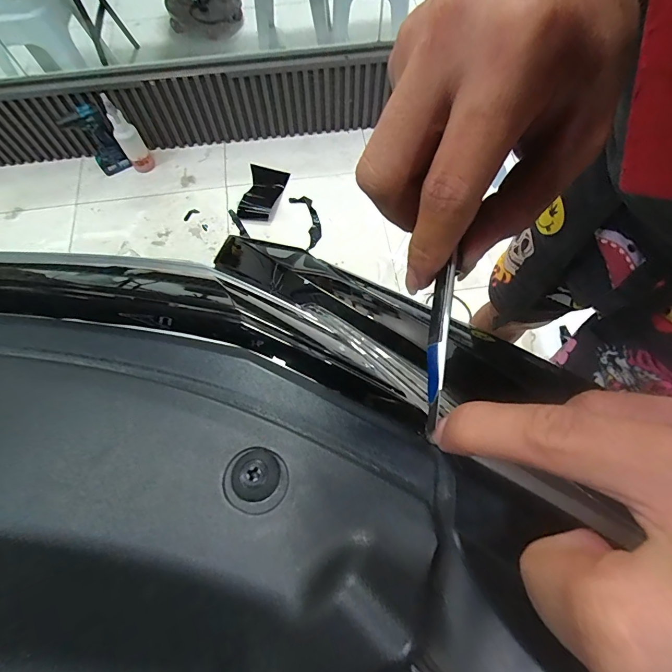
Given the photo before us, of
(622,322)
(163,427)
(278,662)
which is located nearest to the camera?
(278,662)

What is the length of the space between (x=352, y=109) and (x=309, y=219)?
0.508 metres

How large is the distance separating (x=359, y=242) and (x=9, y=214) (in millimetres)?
1376

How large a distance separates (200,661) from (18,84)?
6.082 feet

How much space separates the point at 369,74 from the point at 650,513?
1.702 m

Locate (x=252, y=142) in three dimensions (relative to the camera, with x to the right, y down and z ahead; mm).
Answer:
(-356, -828, 1613)

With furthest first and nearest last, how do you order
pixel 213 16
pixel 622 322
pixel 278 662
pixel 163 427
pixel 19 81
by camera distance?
pixel 213 16, pixel 19 81, pixel 622 322, pixel 163 427, pixel 278 662

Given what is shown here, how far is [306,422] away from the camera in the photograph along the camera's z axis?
148mm

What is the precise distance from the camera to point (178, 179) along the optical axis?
157.1cm

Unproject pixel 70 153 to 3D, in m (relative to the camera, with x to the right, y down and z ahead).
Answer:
(-1.123, -0.773, 1.595)

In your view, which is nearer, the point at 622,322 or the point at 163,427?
the point at 163,427

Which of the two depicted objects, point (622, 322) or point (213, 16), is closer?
point (622, 322)

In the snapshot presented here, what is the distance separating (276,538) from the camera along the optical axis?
122 mm

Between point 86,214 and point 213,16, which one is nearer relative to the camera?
point 86,214

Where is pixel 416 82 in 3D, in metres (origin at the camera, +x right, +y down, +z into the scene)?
(0.027, -0.083, 0.124)

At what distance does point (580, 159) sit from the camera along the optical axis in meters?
0.143

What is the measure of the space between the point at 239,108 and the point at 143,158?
1.471 ft

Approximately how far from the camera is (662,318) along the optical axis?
410 mm

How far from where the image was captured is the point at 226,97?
1445 mm

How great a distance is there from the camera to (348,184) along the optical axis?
4.984 ft

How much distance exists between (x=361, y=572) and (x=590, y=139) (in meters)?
0.167

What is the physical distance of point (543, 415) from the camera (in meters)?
0.115

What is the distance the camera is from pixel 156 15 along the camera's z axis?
201.2 cm
